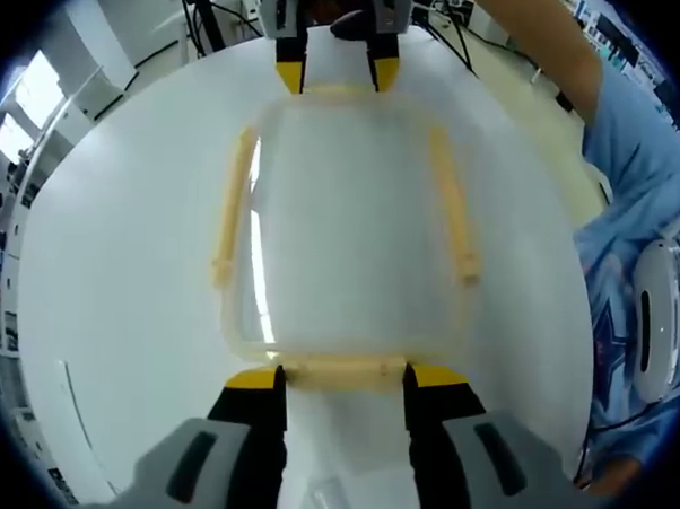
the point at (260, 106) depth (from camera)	17 centimeters.
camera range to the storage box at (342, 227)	14 centimeters.
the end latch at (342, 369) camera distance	11 centimeters.
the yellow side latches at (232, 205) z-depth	15 centimeters.
